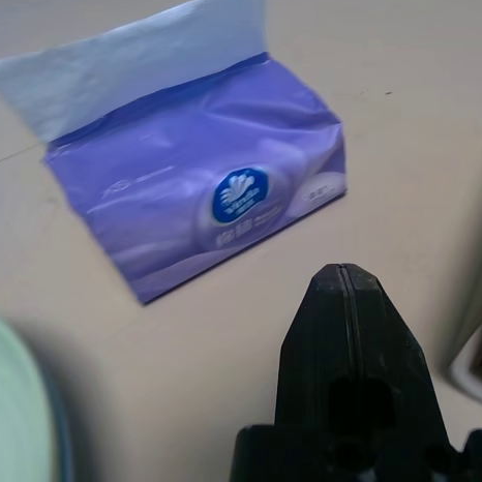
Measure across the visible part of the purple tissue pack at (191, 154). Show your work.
Real size ≈ 9.9 cm
Edges: (120, 26), (243, 248)
Size in the image = √((243 − 120)² + (248 − 26)²) = 254 px
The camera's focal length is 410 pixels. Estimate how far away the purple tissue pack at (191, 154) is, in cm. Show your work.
Distance = focal length × real size ÷ size in the image = 410 × 9.9 ÷ 254 = 16.0 cm
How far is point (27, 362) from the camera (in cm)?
13.3
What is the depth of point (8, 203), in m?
0.249
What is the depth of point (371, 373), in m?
0.075
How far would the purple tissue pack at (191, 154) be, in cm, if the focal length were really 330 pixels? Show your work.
Distance = focal length × real size ÷ size in the image = 330 × 9.9 ÷ 254 = 12.9 cm
